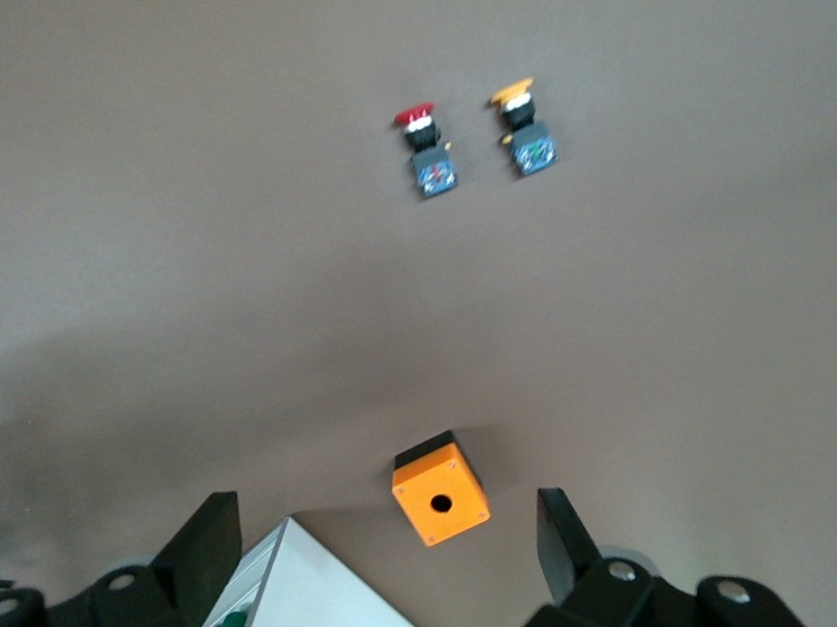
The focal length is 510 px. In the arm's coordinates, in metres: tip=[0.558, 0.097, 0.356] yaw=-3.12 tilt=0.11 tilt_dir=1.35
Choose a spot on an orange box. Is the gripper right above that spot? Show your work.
Orange box: at (437, 489)
Spot straight below the gripper: (416, 295)
Error right in the image ≈ 0.020 m
Error up in the image ≈ -0.183 m
Image right, in the arm's axes = (cos(yaw), sin(yaw)) = (cos(-3.12), sin(-3.12)) = (-1.000, -0.022)
Image up, in the arm's axes = (-sin(yaw), cos(yaw)) = (0.022, -1.000)
Move = error right × image right + error up × image up = 0.020 × (-1.000, -0.022) + (-0.183) × (0.022, -1.000) = (-0.024, 0.183) m
Target = tip + move = (0.558, 0.097) + (-0.024, 0.183) = (0.534, 0.280) m
Length of the move = √((-0.024)² + 0.183²) = 0.185 m
Lined up (within 0.02 m)? 0.185 ≥ 0.02, so no
